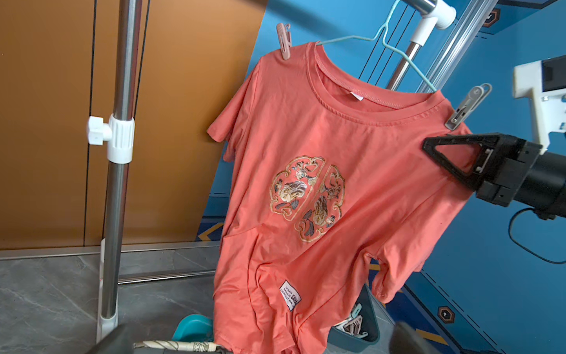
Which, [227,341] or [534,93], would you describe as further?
[227,341]

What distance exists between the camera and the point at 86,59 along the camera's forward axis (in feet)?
1.391

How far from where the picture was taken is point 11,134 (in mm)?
423

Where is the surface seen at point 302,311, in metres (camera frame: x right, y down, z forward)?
(0.035, 0.239, 0.493)

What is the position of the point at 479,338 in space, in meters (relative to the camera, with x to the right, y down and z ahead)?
(0.510, 0.395, 0.711)

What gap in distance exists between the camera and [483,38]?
2.511 ft

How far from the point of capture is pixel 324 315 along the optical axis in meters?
0.467

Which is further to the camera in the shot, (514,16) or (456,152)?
(514,16)

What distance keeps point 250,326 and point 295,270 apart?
0.129m

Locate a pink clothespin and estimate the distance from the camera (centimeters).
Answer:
(283, 40), 43.7 centimeters

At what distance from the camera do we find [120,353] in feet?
0.265

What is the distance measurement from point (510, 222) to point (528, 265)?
98 millimetres

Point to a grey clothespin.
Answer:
(465, 105)

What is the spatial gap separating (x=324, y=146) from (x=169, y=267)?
480 millimetres

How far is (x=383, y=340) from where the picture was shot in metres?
0.731

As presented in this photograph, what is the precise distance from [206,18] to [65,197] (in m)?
0.446

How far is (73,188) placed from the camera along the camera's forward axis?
520 mm

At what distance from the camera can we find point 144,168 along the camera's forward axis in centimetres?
57.3

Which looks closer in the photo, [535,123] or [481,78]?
[535,123]
